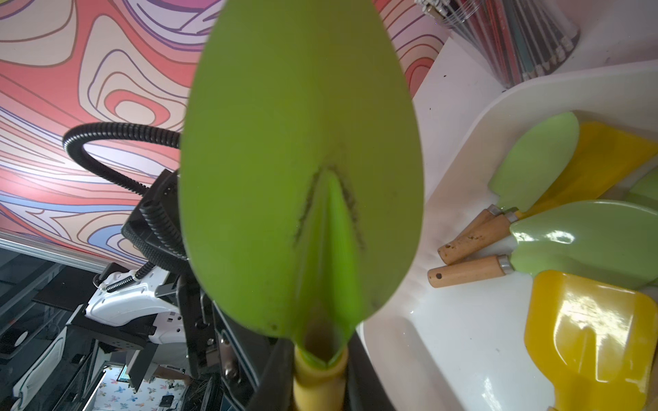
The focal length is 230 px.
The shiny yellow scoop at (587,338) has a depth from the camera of 6.8 in.
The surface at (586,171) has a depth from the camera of 8.6 in.
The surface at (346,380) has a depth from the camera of 2.8 in.
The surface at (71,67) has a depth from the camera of 18.1 in.
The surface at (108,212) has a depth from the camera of 23.4 in.
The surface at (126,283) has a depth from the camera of 12.0 in.
